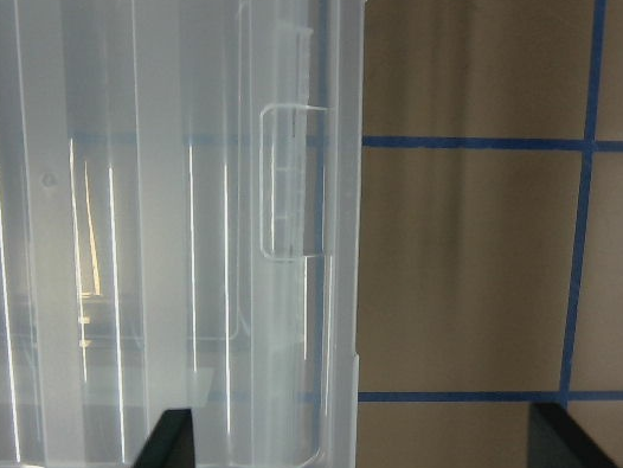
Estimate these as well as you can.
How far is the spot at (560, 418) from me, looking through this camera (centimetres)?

~13.3 centimetres

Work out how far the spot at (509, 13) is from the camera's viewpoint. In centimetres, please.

~46.4 centimetres

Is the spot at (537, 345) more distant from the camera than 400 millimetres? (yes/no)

yes

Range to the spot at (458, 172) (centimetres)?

~48.9 centimetres

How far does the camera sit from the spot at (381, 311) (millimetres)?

~511 millimetres

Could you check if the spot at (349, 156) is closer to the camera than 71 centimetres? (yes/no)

yes

